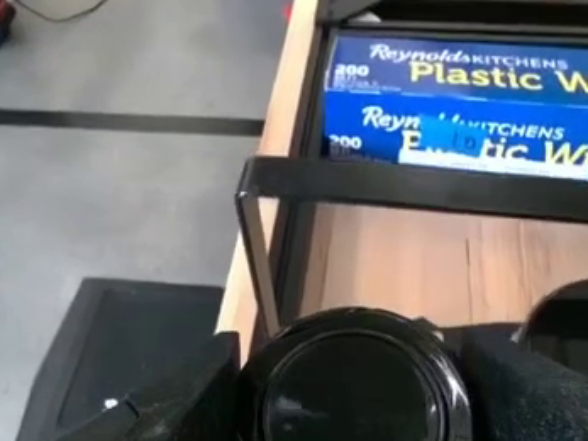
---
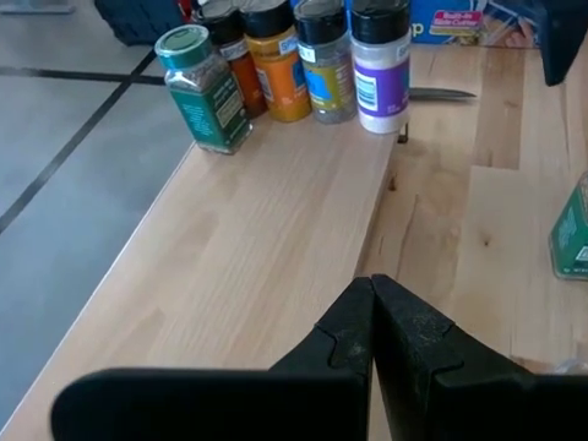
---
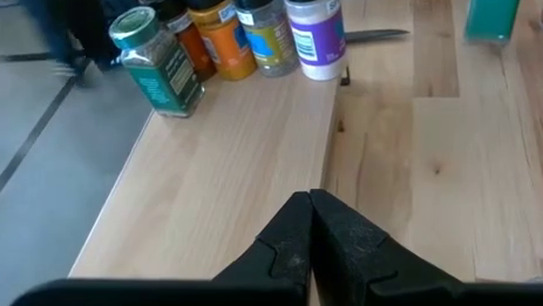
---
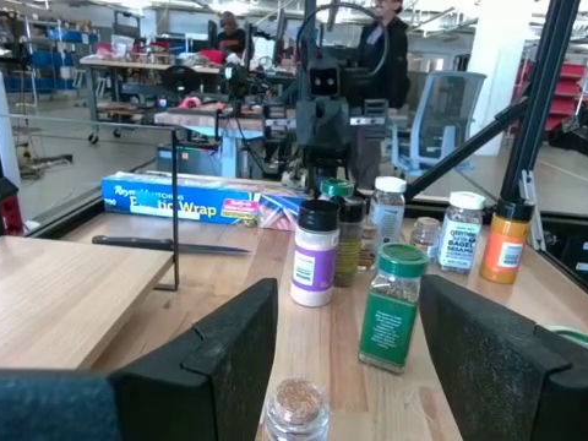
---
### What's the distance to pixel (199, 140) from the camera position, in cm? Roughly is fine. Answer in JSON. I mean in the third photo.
{"answer_cm": 37}

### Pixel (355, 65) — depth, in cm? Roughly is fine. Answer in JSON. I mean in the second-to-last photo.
{"answer_cm": 44}

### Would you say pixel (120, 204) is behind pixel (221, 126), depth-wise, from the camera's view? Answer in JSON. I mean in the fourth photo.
{"answer": false}

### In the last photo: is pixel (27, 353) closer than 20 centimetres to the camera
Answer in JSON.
{"answer": false}

